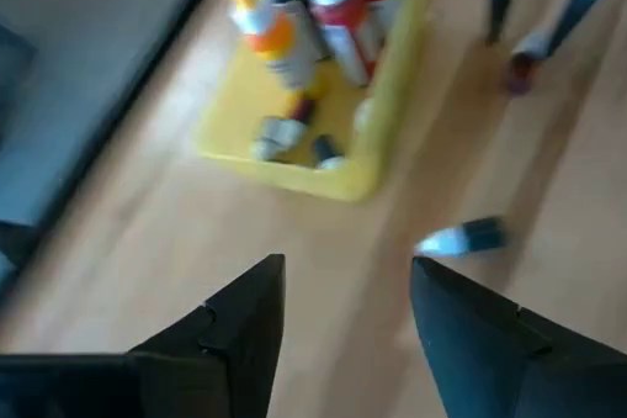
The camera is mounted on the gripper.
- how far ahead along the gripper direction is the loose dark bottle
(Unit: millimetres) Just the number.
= 130
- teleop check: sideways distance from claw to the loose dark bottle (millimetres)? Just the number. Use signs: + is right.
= 79
